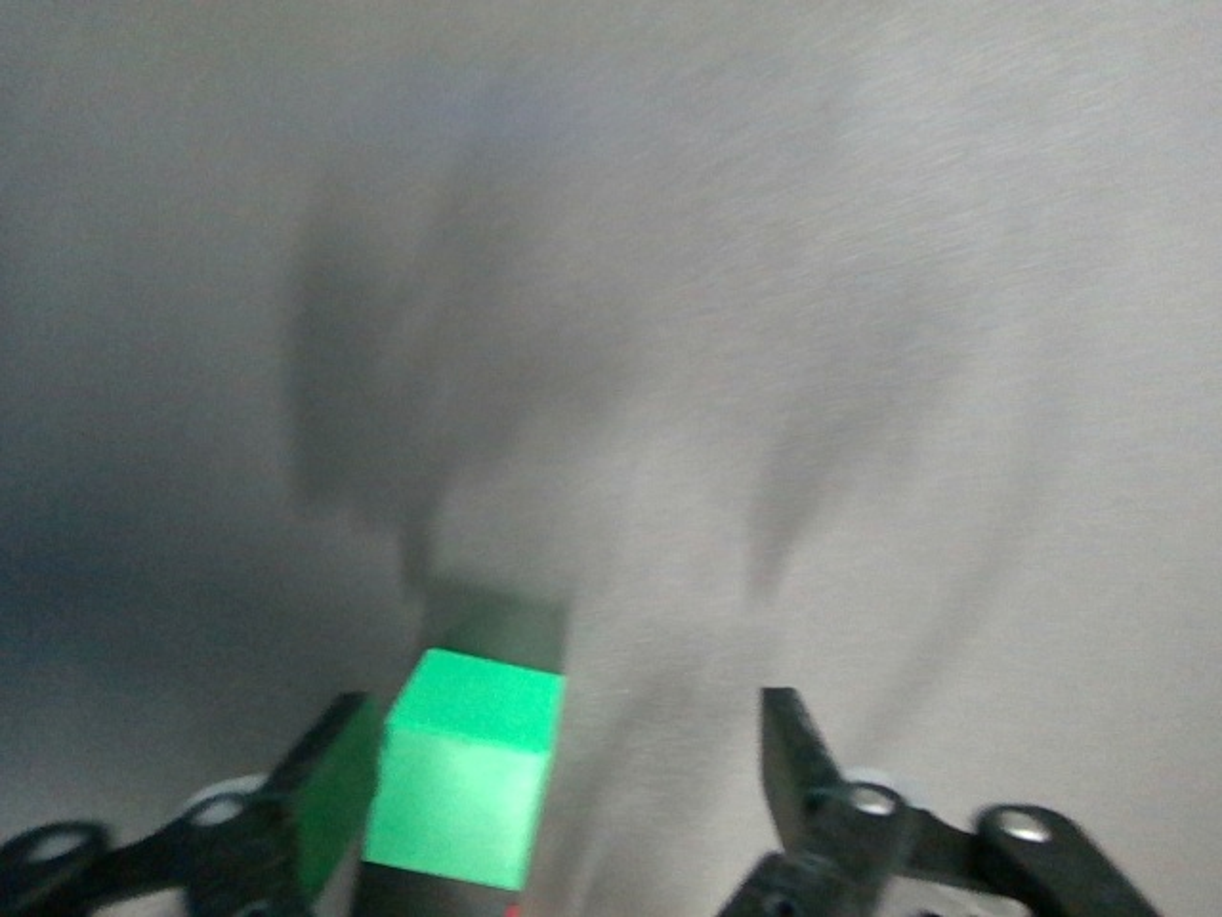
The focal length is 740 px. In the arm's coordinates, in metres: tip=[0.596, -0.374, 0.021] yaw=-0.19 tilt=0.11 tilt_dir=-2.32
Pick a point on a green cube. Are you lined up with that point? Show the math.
Green cube: pixel (468, 744)
Going straight down, the gripper lands at: (582, 690)
Error right in the picture ≈ -0.020 m
Error up in the picture ≈ 0.006 m (measured parallel to the ground, though from here the point appears below the landing spot)
Picture right, in the arm's axes = (cos(yaw), sin(yaw)) = (cos(-0.19), sin(-0.19)) = (0.982, -0.189)
Picture up, in the arm's axes = (-sin(yaw), cos(yaw)) = (0.189, 0.982)
Move = error right × picture right + error up × picture up = -0.020 × (0.982, -0.189) + 0.006 × (0.189, 0.982) = (-0.019, 0.010) m
Target = tip + move = (0.596, -0.374) + (-0.019, 0.010) = (0.577, -0.364) m
Distance to move = √((-0.019)² + 0.010²) = 0.021 m
Lined up (within 0.02 m)? 0.021 ≥ 0.02, so no
